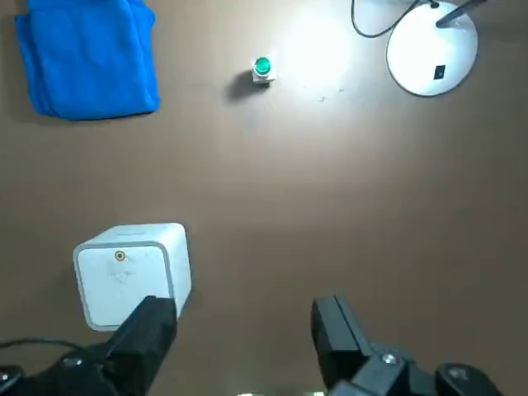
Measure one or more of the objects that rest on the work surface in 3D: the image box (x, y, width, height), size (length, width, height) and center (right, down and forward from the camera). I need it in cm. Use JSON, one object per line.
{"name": "white box", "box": [73, 224, 118, 107], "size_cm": [15.1, 14.7, 11.8], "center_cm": [-21.1, 12.3, 54.8]}

